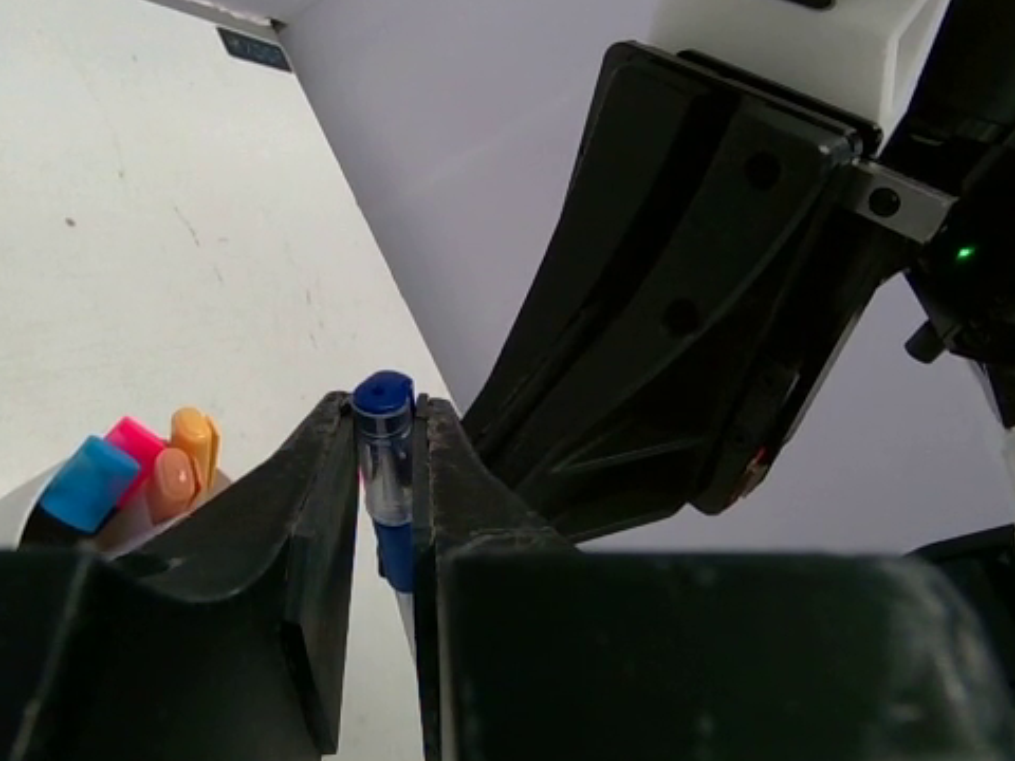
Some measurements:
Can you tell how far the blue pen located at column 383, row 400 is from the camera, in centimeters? 13.1
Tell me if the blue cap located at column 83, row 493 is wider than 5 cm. nope
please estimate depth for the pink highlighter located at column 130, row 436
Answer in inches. 13.8
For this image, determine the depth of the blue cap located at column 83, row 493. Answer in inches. 13.0
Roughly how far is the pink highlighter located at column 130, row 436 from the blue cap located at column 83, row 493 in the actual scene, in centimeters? 3.1
